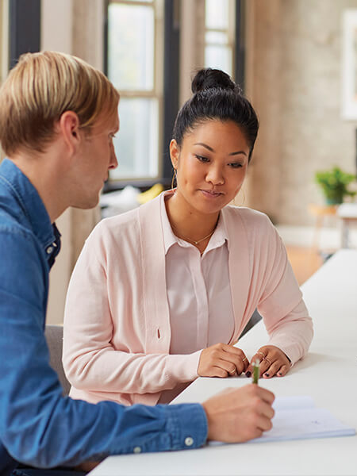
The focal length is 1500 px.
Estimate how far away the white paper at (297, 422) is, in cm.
272.5
